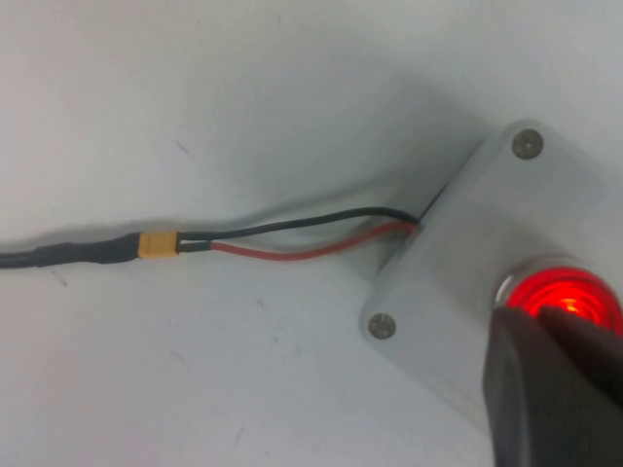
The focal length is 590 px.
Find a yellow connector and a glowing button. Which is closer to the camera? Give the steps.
Yellow connector: at (158, 244), depth ~ 23.0 cm
Glowing button: at (560, 287), depth ~ 13.3 cm
Comparison: 13.3 < 23.0
Closer: glowing button
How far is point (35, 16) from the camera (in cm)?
23.6
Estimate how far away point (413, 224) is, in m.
0.214
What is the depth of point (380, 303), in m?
0.154
